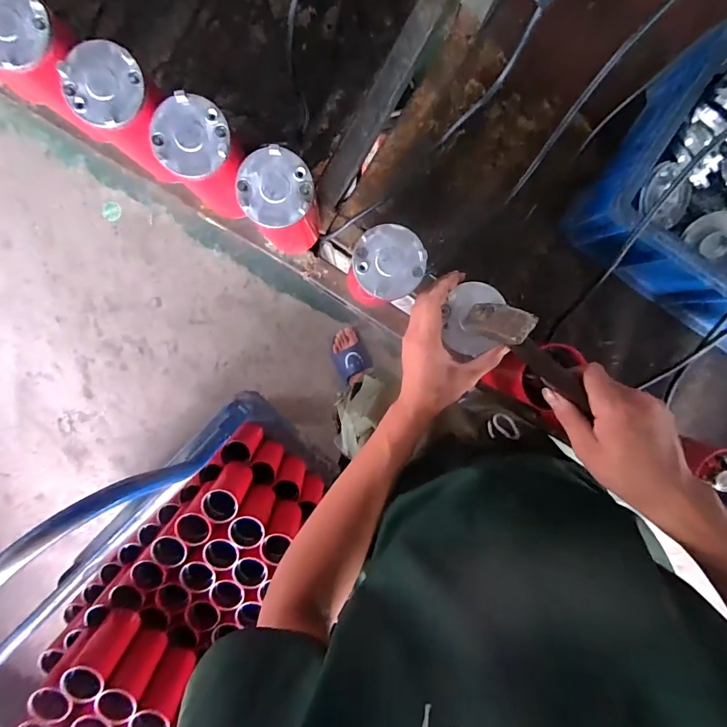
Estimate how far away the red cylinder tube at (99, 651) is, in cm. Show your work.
Endpoints: (135, 612), (72, 701)
Actual span ~ 22.7 cm
Span in the image = sqrt((135 - 72)**2 + (701 - 612)**2) = 109 px
Focal length ~ 400 px
Distance = focal length * actual span / span in the image = 400 * 22.7 / 109 = 83.3 cm
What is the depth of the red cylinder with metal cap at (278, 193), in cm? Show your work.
Endpoints: (278, 145), (278, 251)
Actual span ~ 12.8 cm
Span in the image = 251 - 145 = 106 px
Distance = focal length * actual span / span in the image = 400 * 12.8 / 106 = 48.3 cm
